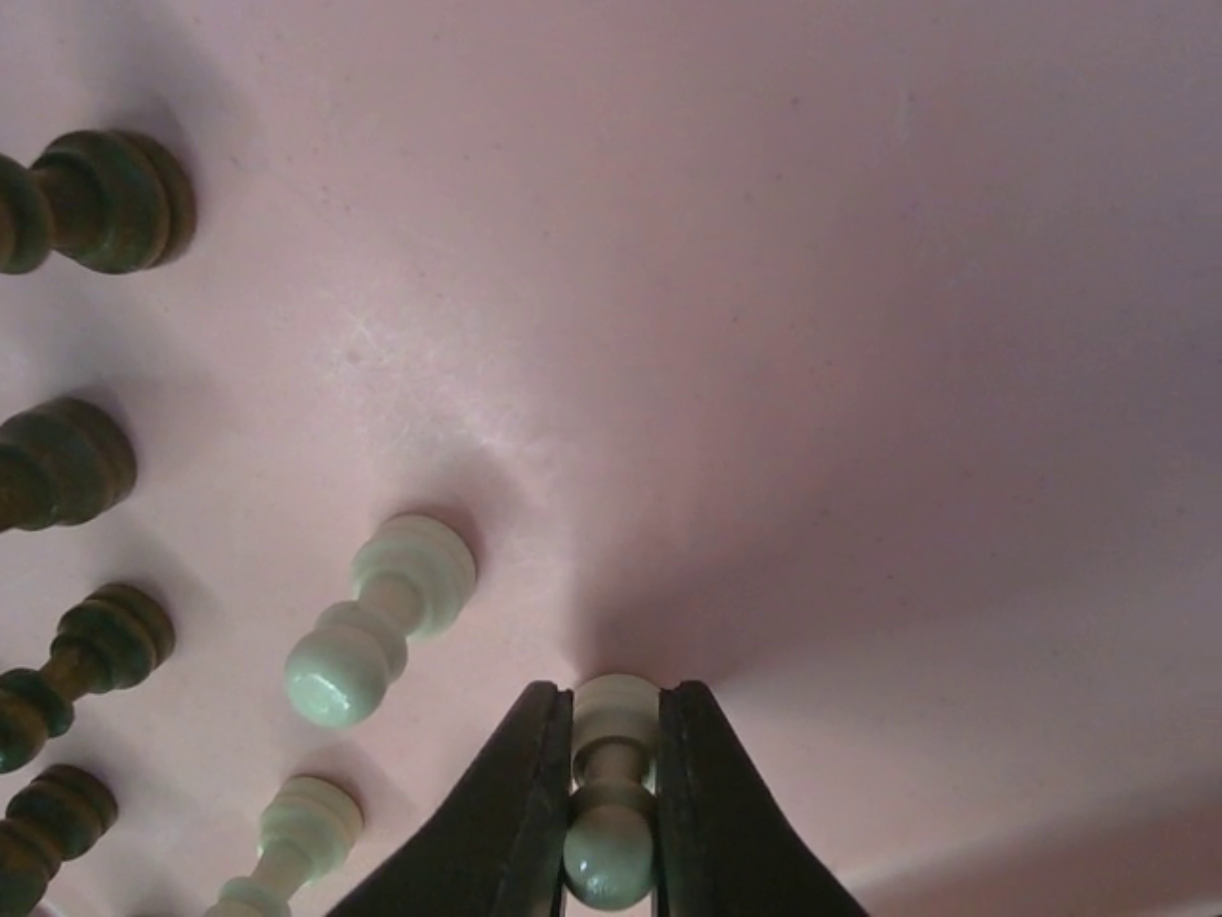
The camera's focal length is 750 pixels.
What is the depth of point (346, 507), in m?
0.101
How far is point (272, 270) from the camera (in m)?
0.090
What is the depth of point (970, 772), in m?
0.098
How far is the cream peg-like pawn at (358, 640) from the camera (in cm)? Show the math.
Real size ≈ 2.8 cm
Edge pixels: (296, 710), (454, 533)
Apparent size = √((454 - 296)² + (710 - 533)²) = 237 px
Distance from the camera = focal length × real size / apparent size = 750 × 2.8 / 237 = 8.9 cm
